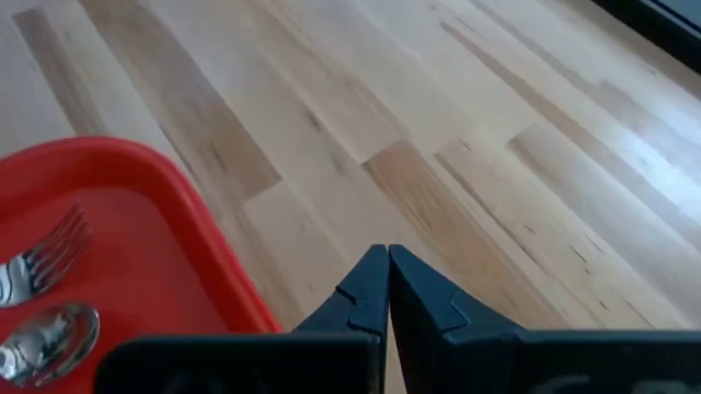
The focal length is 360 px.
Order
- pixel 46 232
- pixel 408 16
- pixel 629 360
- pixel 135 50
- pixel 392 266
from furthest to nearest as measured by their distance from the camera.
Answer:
pixel 408 16 → pixel 135 50 → pixel 46 232 → pixel 392 266 → pixel 629 360

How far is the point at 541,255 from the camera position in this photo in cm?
20.7

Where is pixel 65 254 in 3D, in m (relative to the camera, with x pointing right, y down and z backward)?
(-0.153, 0.029, -0.184)

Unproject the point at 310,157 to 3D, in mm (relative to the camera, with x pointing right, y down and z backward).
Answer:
(-30, -26, -224)

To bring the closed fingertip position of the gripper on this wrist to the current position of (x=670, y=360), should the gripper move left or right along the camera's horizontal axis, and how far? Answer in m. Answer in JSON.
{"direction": "right", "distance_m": 0.020}

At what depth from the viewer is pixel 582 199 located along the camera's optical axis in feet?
0.737

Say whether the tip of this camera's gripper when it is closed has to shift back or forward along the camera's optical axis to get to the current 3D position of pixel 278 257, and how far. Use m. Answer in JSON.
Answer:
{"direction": "forward", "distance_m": 0.086}

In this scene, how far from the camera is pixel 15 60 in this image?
24.2cm

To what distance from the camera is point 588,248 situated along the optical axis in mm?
211

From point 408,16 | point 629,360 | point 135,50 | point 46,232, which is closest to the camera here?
point 629,360

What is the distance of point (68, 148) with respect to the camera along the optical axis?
18.8 cm

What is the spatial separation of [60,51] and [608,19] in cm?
43.2

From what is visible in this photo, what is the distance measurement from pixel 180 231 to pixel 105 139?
0.217 ft

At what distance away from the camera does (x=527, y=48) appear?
0.281m

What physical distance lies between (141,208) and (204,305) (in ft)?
0.223

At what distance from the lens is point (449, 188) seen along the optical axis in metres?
0.222

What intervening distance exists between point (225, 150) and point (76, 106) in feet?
0.345

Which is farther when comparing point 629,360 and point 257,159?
point 257,159

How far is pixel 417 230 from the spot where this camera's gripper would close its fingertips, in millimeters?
102

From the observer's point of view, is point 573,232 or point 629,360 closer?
point 629,360

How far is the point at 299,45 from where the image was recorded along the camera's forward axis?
266 millimetres

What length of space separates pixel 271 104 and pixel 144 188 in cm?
9.4

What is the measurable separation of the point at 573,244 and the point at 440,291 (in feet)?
0.582

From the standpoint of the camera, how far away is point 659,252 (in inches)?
8.38

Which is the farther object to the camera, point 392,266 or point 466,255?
point 466,255

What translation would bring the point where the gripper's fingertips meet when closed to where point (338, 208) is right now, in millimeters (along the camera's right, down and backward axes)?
(-22, -13, -101)

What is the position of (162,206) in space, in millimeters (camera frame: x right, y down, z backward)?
(-108, 4, -195)
